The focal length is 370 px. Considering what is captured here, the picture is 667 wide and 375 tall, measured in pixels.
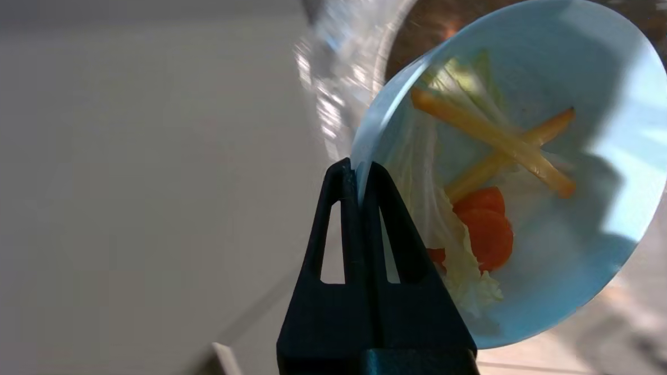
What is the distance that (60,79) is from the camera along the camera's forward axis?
0.243 meters

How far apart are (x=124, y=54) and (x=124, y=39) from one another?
0.042 ft

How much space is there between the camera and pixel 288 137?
44.5cm

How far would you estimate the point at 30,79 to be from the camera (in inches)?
9.00

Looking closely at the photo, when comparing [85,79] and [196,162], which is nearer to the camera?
[85,79]

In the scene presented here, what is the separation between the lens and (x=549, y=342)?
0.599 meters

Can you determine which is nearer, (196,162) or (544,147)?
(544,147)

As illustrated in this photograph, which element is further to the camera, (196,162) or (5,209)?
(196,162)

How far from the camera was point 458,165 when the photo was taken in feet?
0.522

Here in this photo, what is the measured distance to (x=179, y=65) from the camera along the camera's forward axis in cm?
32.5

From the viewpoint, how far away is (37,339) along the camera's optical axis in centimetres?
21.2

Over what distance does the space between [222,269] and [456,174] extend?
0.246m

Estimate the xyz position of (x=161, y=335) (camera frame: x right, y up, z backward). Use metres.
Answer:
(-0.131, -0.113, -0.274)

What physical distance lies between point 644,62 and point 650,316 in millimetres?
572

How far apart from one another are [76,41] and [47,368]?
0.217 m

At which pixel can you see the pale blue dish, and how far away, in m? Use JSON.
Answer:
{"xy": [594, 151], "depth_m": 0.151}

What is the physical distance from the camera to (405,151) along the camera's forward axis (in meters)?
0.149

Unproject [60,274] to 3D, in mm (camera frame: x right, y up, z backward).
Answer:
(-174, -56, -227)

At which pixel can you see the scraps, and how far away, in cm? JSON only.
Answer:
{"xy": [487, 224], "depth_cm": 15.3}
